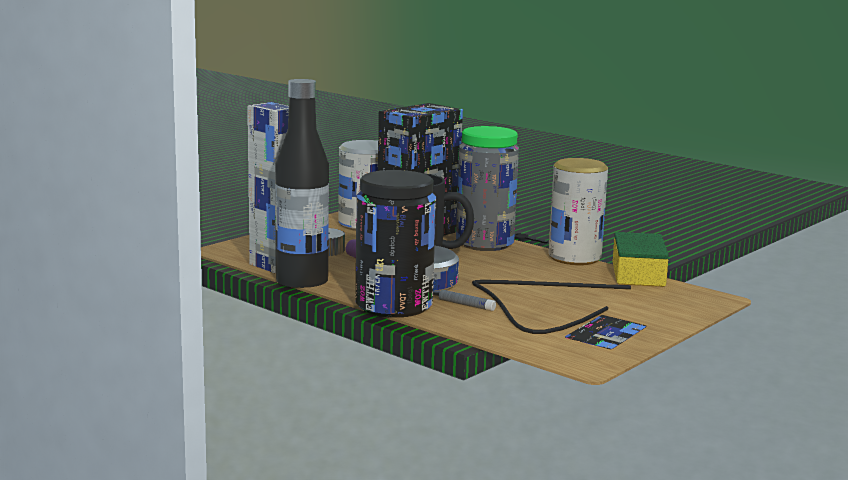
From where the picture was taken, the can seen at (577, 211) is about five feet away.
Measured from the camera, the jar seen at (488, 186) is five feet away.
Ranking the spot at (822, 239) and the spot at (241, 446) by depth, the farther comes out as the spot at (822, 239).
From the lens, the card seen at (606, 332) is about four feet away.
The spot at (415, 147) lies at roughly five feet from the camera.
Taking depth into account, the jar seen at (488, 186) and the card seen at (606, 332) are one foot apart.
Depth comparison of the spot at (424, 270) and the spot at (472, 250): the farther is the spot at (472, 250).
